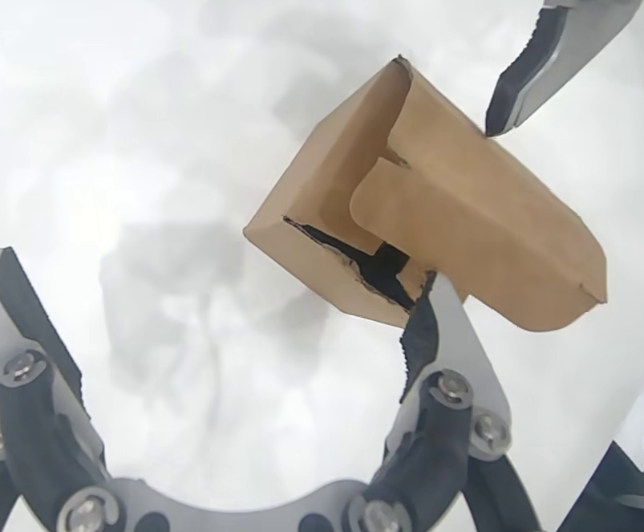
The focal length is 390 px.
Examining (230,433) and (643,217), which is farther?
(643,217)

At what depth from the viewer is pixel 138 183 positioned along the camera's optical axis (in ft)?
0.622

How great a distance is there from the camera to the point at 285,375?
22.6 centimetres

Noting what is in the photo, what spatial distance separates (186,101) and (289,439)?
0.664 ft

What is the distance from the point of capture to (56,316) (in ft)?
0.573

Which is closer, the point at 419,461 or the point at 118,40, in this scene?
the point at 419,461

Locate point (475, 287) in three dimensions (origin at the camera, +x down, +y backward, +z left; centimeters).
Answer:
(0.7, -12.9, -4.6)

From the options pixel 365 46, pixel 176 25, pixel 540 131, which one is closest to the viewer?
pixel 176 25

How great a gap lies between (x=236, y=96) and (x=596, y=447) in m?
0.366

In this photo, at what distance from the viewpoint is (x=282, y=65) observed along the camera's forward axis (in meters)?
0.220

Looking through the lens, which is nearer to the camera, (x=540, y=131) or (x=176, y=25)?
(x=176, y=25)

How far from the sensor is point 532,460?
0.301 metres

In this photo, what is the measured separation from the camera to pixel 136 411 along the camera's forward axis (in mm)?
192

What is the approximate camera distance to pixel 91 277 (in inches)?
7.14

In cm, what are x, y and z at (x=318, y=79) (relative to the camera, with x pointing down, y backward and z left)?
(-11.1, -22.9, 0.1)

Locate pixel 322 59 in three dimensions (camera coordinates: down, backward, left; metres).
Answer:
(-0.123, -0.230, -0.001)

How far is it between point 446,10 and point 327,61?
3.77 inches

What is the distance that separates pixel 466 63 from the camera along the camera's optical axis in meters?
0.270

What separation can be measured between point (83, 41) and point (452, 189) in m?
0.196

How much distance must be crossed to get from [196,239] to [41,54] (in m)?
0.126

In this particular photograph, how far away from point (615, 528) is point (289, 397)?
2.263 feet

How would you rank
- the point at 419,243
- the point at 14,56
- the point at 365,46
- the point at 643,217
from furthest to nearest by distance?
the point at 643,217 → the point at 365,46 → the point at 14,56 → the point at 419,243

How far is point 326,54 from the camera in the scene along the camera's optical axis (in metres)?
0.231
